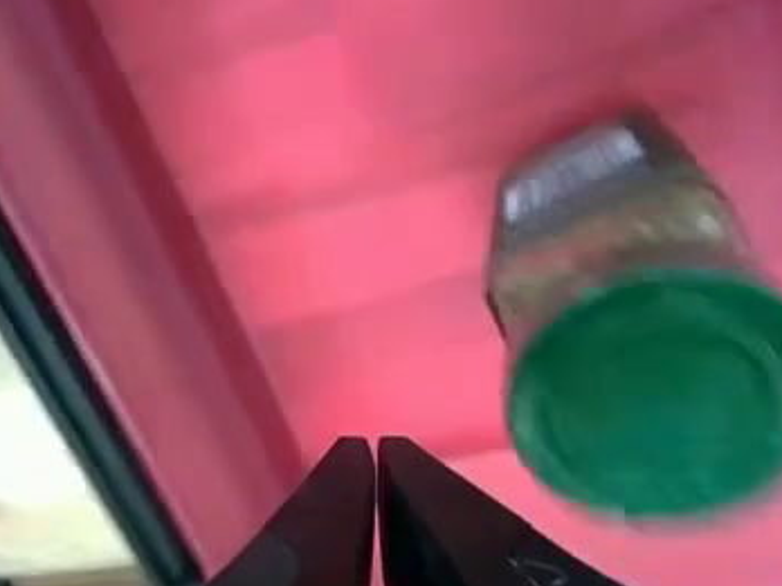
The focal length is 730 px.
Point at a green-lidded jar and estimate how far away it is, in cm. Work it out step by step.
Position in the image: (668, 378)
Edge pixels: (506, 419), (751, 256)
Apparent span = sqrt((751 - 506)**2 + (419 - 256)**2) = 294 px
True span ~ 4.4 cm
Distance = focal length * true span / apparent span = 730 * 4.4 / 294 = 10.9 cm
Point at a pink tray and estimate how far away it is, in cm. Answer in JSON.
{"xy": [338, 66], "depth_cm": 19.9}
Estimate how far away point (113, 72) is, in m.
0.212
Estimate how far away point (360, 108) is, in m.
0.202
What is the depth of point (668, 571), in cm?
24.8
